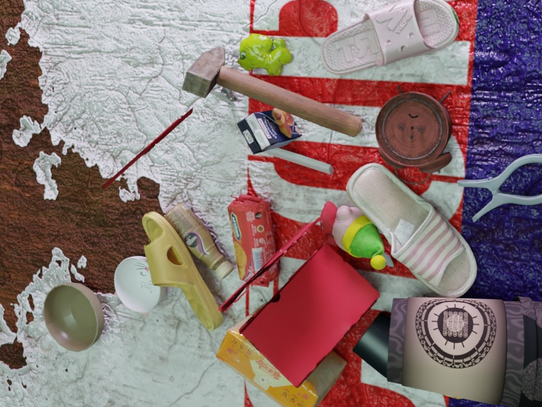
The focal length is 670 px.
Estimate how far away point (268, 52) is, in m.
1.172
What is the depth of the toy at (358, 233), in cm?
112.8
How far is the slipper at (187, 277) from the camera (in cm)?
128.8
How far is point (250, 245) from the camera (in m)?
1.192
